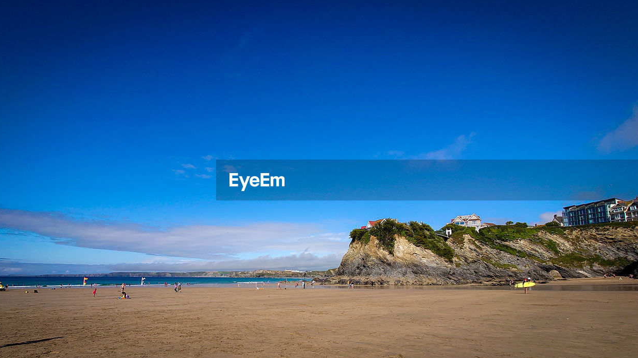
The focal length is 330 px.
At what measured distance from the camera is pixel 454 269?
76.7 metres

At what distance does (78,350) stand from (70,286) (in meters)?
76.5

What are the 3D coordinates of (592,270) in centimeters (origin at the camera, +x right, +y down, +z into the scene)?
(6363, 2144, 7667)

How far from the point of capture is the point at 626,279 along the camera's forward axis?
206ft

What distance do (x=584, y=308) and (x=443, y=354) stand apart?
717 inches

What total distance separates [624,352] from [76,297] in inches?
1914

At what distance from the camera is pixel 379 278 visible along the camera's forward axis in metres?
75.8

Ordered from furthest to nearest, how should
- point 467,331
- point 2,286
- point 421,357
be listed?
point 2,286, point 467,331, point 421,357

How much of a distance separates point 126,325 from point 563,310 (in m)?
26.4

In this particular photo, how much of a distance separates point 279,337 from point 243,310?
39.8 feet

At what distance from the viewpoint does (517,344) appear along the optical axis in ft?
38.3

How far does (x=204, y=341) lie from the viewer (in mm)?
12618

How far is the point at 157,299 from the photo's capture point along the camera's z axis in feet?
117

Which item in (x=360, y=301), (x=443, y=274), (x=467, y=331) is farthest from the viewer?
(x=443, y=274)

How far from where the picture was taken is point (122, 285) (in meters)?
44.2

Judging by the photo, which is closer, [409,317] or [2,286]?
[409,317]

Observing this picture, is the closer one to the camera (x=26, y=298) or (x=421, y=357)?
(x=421, y=357)

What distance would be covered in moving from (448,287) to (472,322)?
44856mm

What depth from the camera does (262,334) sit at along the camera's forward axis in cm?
1427

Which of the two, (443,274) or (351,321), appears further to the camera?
(443,274)

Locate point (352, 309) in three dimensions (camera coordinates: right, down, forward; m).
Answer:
(2.39, 9.38, 23.24)

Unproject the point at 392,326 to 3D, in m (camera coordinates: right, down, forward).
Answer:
(3.52, 7.11, 15.62)

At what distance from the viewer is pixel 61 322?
17938 millimetres
